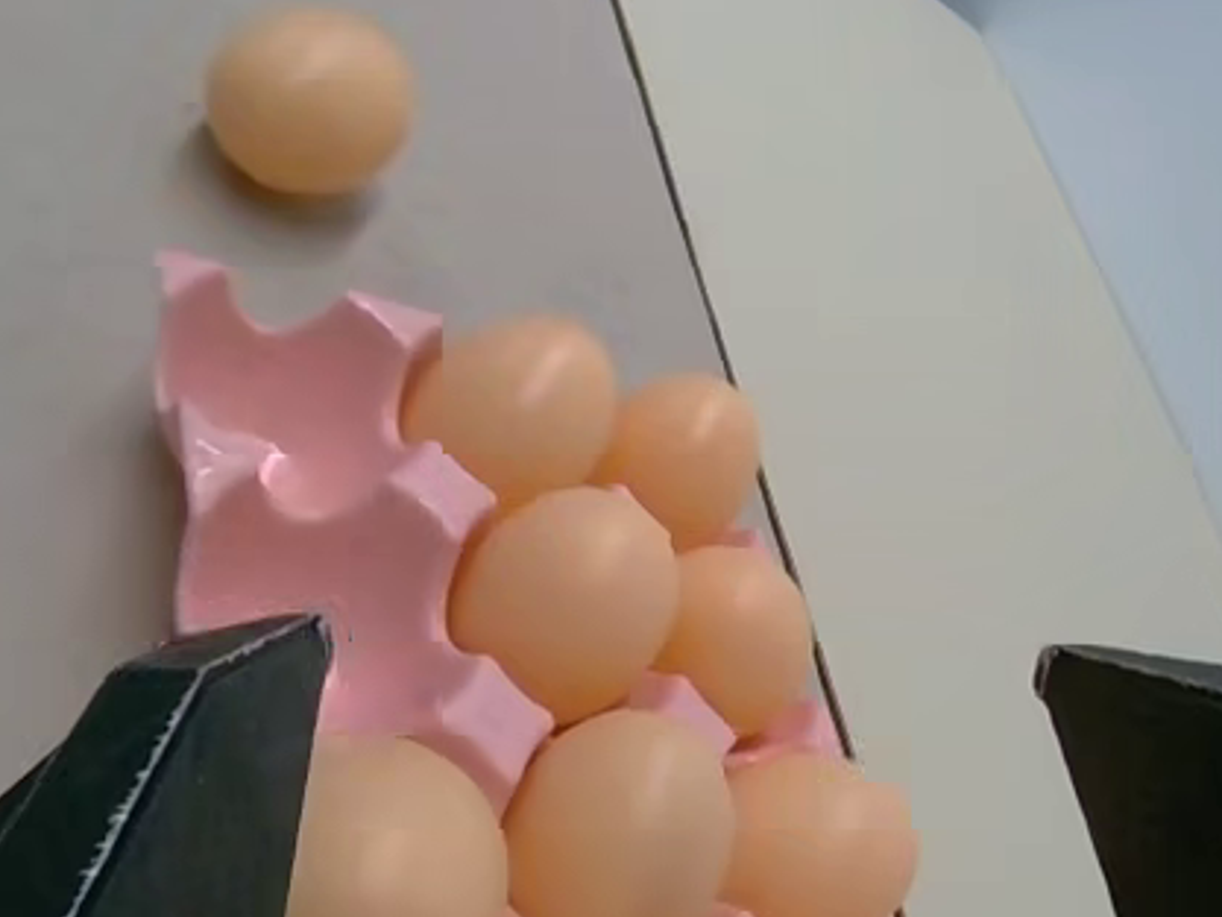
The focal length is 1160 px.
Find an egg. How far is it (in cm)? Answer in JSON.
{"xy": [309, 89], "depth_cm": 24.4}
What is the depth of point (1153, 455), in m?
0.58
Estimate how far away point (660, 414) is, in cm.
25.6
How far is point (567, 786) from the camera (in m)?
0.19
